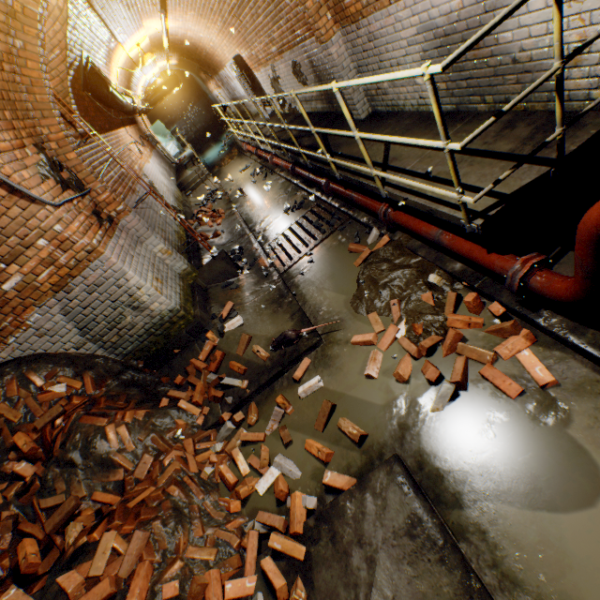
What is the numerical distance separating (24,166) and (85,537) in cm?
385

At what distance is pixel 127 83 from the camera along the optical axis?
11875 mm

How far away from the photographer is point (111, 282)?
4.07 meters

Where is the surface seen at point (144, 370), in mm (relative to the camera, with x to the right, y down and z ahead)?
(-2477, 1130, 4789)

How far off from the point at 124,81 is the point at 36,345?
11585 millimetres

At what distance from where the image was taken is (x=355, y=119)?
5570 millimetres

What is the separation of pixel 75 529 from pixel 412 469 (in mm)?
3230

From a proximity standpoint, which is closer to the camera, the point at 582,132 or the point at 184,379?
the point at 582,132

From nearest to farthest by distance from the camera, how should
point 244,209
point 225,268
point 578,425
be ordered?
1. point 578,425
2. point 225,268
3. point 244,209

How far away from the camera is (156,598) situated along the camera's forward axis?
245 cm

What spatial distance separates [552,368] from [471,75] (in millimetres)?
3114

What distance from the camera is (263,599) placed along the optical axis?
2.42m

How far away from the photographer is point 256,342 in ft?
14.6

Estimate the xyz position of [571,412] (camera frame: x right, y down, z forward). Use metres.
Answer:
(2.00, 0.82, 2.21)

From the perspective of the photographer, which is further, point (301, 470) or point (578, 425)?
point (301, 470)

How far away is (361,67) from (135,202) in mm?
4987

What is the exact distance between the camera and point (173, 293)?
4.82m

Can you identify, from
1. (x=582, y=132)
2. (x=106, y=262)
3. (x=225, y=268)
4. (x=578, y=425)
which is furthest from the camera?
(x=225, y=268)

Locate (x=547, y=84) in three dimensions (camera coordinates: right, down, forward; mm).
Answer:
(2221, -1934, 2697)

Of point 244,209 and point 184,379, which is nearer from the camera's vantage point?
point 184,379

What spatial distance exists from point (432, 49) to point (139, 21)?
8136mm

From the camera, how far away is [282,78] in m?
7.73

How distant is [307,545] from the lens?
2.50 metres
